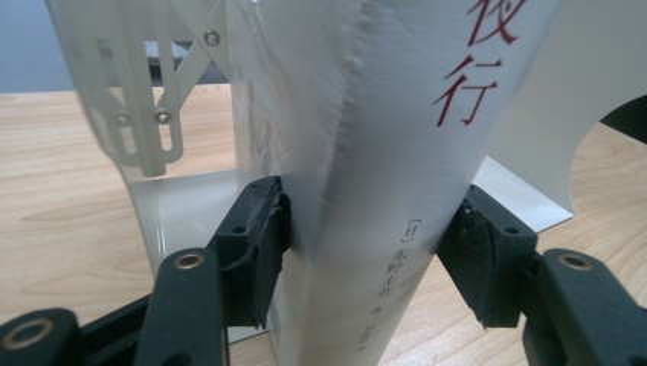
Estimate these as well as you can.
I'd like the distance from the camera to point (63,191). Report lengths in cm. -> about 22.0 cm
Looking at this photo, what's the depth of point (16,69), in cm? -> about 106.0 cm
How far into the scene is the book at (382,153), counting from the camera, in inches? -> about 2.3 in
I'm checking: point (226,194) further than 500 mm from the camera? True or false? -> false
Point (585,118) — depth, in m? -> about 0.256 m
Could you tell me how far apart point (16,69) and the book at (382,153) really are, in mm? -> about 1461 mm
